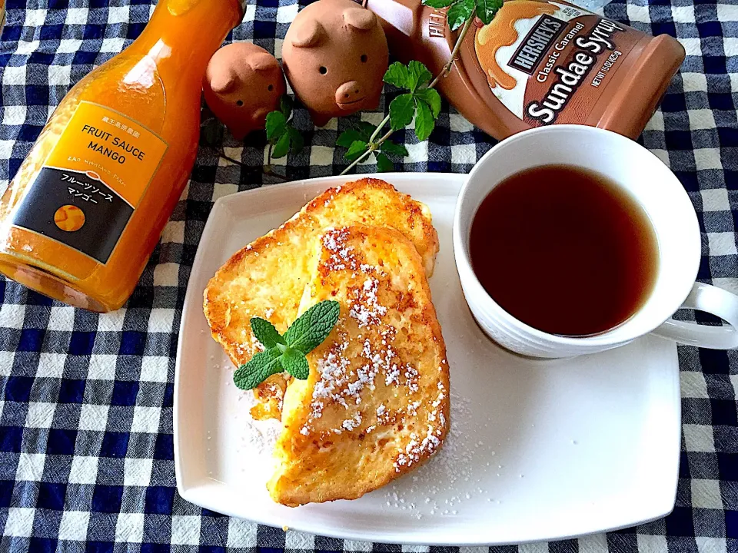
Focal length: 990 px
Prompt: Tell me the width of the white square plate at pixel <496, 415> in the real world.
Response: I'd say 23.1 centimeters.

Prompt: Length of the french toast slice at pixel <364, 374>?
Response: 11.7 centimeters.

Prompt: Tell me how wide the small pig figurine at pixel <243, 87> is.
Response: Best guess: 3.9 centimeters.

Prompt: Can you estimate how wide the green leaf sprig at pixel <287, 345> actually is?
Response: About 3.1 centimeters, judging by the image.

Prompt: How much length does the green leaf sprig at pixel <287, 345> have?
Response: Best guess, 5.4 centimeters.

